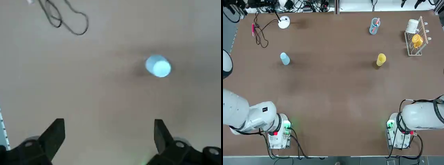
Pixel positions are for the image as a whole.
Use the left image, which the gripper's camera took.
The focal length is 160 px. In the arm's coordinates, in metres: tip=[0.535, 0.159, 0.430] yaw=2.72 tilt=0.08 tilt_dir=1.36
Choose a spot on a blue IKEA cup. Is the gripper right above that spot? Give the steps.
Blue IKEA cup: at (157, 66)
Where the gripper would land: (116, 61)
Offset right in the image ≈ 0.135 m
Offset up in the image ≈ -0.004 m
Image right, in the arm's axes = (cos(yaw), sin(yaw)) = (cos(2.72), sin(2.72)) = (-0.912, 0.409)
Image up, in the arm's axes = (-sin(yaw), cos(yaw)) = (-0.409, -0.912)
Move = offset right × image right + offset up × image up = 0.135 × (-0.912, 0.409) + (-0.004) × (-0.409, -0.912) = (-0.121, 0.059) m
Target = tip + move = (0.535, 0.159) + (-0.121, 0.059) = (0.414, 0.218) m
Distance to move = √((-0.121)² + 0.059²) = 0.135 m
Lined up (within 0.02 m)? 0.135 ≥ 0.02, so no
